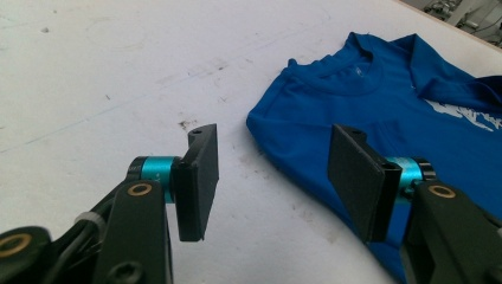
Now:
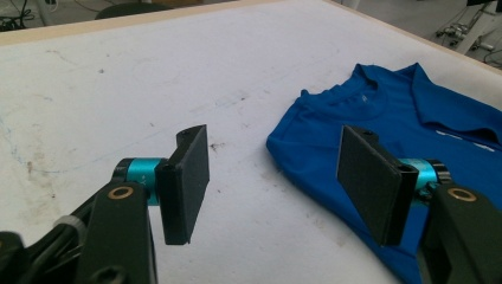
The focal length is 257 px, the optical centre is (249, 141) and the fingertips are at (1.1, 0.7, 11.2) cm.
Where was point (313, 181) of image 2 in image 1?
[300, 167]
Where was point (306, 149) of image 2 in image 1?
[292, 128]
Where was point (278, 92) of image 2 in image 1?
[262, 62]
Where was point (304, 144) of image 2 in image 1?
[291, 123]
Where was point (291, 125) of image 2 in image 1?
[276, 100]
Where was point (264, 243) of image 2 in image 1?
[242, 242]
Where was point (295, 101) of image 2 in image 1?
[281, 72]
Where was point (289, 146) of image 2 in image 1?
[273, 124]
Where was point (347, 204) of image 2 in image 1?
[336, 197]
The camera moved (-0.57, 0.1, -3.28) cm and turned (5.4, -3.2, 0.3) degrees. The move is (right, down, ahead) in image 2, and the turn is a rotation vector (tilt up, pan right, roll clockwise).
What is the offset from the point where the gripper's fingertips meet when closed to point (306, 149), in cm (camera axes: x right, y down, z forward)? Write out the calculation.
In image 1: (292, 128)
Lens distortion: small
Corrected for the turn = (292, 128) rotated by (-5.4, 3.2, -0.3) degrees = (307, 152)
Disparity in y = 152 - 149 = 3 px, too small to triangulate
Estimated depth: about 21.9 cm
Right of the camera = (x - centre x) * depth / focal length = (306 - 249) * 21.9 / 257 = 4.9 cm
Down from the camera = (y - centre y) * depth / focal length = (149 - 141) * 21.9 / 257 = 0.7 cm
From the fingertips = (right, down, depth) - fingertips = (4.9, 0.7, 21.9) - (1.1, 0.7, 11.2) = (3.8, 0.0, 10.7) cm
If I closed now, would that point be between the fingertips? no
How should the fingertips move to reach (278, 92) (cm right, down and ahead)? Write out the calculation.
In image 1: (262, 62)
Lens distortion: small
Corrected for the turn = (262, 62) rotated by (-5.4, 3.2, -0.3) degrees = (276, 87)
Disparity in y = 87 - 92 = -5 px, too small to triangulate
Estimated depth: about 29.1 cm
Right of the camera = (x - centre x) * depth / focal length = (278 - 249) * 29.1 / 257 = 3.3 cm
Down from the camera = (y - centre y) * depth / focal length = (92 - 141) * 29.1 / 257 = -5.5 cm
From the fingertips = (right, down, depth) - fingertips = (3.3, -5.5, 29.1) - (1.1, 0.7, 11.2) = (2.2, -6.2, 17.9) cm
If I closed now, would that point be between the fingertips? no
